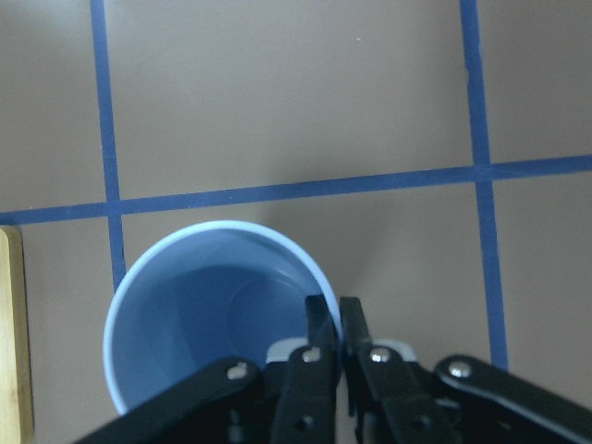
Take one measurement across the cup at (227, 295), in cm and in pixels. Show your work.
Actual span ≈ 8.2 cm
Endpoints: (103, 337), (318, 266)
Apparent span = sqrt((318 - 103)^2 + (337 - 266)^2) = 226 px
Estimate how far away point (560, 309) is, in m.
0.24
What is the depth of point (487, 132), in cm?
25.3
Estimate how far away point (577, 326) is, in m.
0.24
